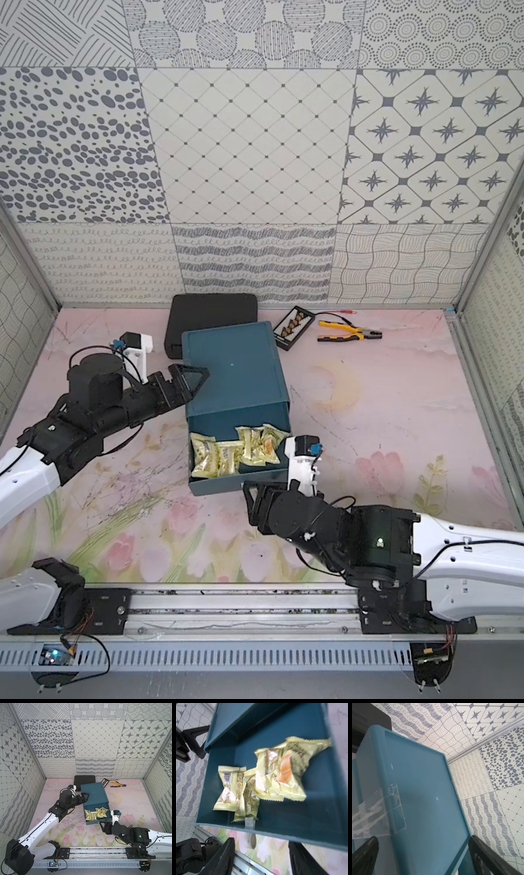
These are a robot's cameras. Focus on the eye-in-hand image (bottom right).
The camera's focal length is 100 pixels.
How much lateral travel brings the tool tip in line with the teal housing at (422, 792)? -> 0.2 centimeters to the left
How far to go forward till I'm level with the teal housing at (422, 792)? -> approximately 6.4 centimeters
